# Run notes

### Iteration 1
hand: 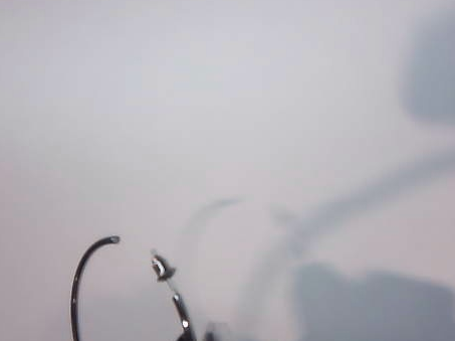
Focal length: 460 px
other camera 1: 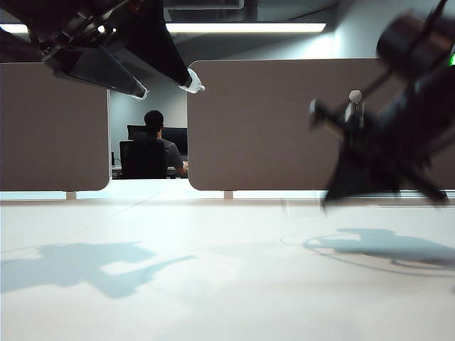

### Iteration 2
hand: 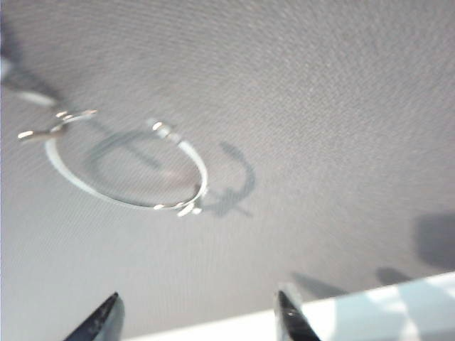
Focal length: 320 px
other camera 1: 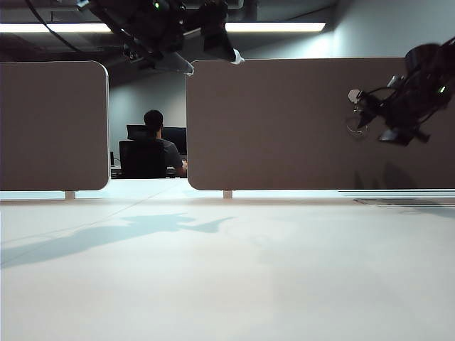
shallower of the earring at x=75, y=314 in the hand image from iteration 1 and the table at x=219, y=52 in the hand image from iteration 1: The table.
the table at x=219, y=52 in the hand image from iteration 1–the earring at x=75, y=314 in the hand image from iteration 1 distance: 128 millimeters.
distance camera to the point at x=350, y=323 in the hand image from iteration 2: 229 millimeters.
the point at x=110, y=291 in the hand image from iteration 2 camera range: 222 millimeters.
